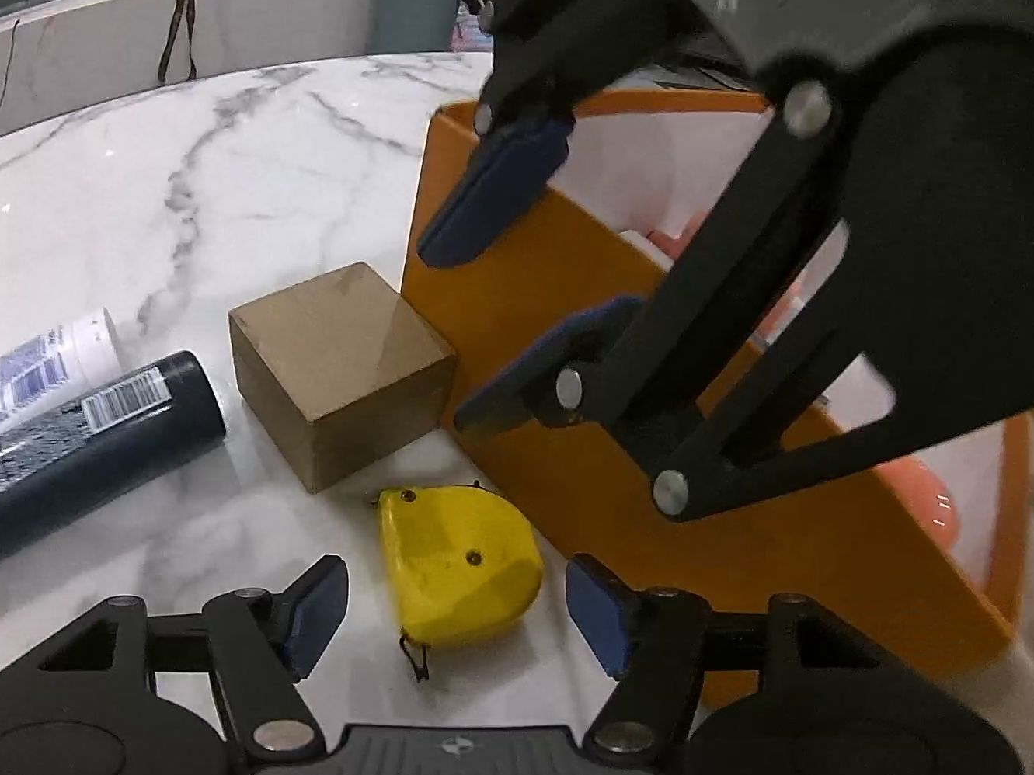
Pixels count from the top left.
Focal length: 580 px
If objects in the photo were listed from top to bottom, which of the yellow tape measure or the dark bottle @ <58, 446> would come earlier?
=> the dark bottle
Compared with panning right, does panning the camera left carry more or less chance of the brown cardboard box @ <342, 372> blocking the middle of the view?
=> more
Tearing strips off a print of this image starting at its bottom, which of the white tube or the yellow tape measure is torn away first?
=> the yellow tape measure
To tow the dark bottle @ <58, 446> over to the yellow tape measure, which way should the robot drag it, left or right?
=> right
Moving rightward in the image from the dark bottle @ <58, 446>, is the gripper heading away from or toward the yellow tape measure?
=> toward
